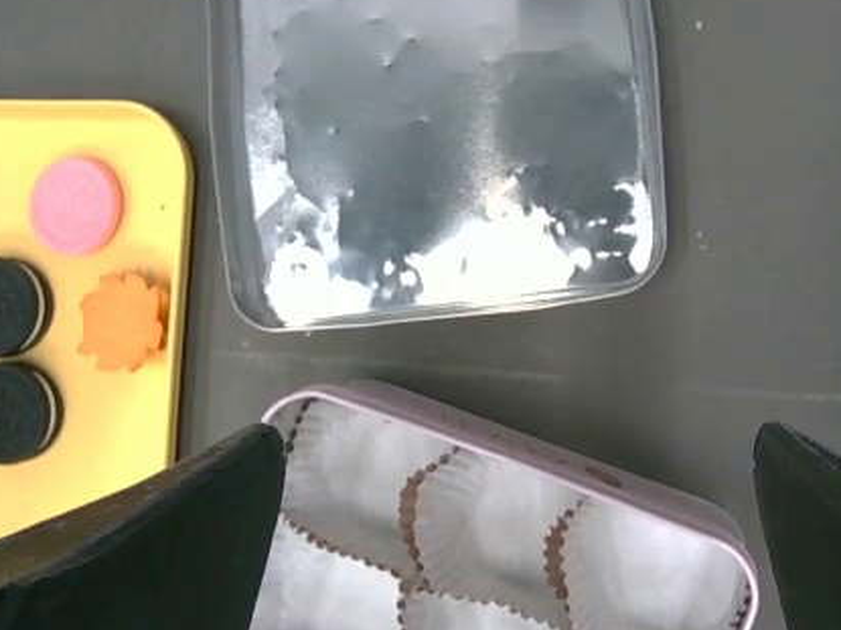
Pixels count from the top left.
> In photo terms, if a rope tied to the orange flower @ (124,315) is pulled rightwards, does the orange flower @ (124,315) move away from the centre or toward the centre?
toward the centre
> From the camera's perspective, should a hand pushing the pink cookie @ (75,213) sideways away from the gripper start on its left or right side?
right
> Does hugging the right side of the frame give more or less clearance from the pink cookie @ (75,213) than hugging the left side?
more
